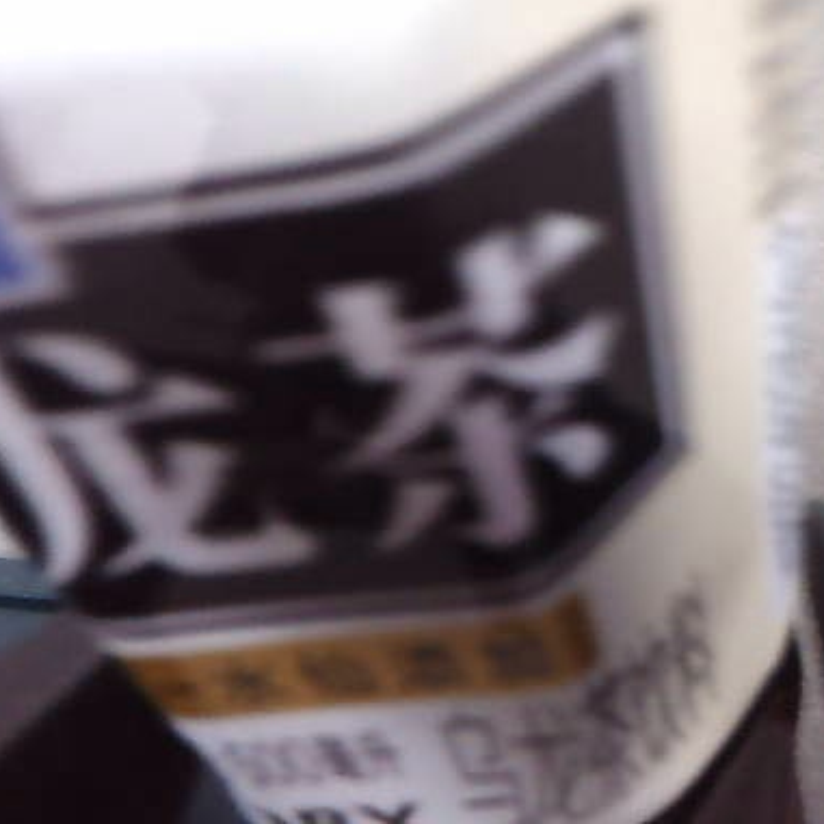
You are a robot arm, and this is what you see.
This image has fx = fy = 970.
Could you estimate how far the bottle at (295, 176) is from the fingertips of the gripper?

85 millimeters

